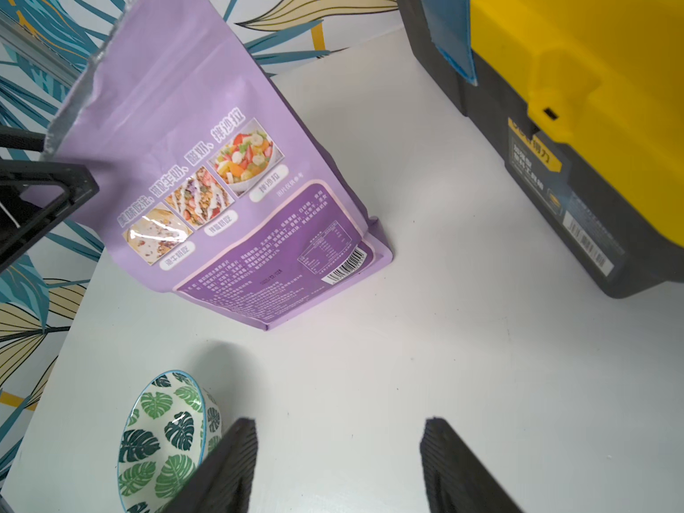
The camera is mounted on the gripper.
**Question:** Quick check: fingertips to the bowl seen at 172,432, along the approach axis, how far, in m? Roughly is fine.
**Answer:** 0.16

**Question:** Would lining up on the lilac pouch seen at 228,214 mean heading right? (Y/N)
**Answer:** N

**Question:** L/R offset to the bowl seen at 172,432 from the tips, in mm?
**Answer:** left 187

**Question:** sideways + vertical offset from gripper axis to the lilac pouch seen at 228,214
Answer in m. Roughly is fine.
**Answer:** left 0.08, up 0.02

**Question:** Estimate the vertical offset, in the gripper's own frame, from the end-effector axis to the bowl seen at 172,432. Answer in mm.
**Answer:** down 218

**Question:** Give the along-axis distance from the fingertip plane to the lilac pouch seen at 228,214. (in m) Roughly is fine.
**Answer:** 0.14

